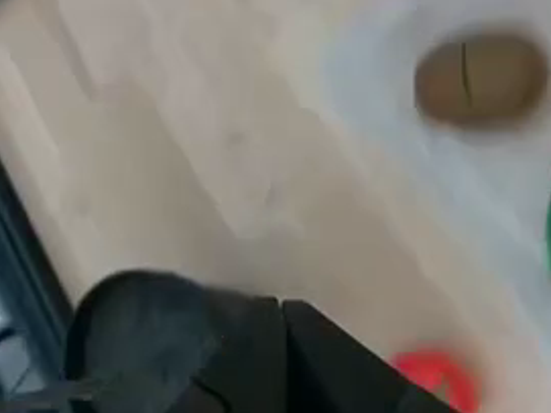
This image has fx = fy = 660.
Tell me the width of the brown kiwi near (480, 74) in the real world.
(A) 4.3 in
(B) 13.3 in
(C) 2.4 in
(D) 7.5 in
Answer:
C
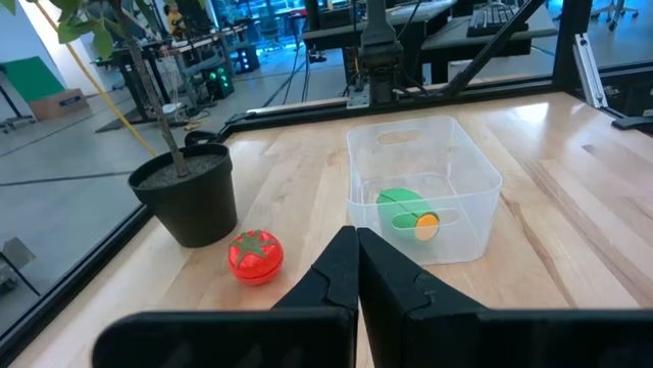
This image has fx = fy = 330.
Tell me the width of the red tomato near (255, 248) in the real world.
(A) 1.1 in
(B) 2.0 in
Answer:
B
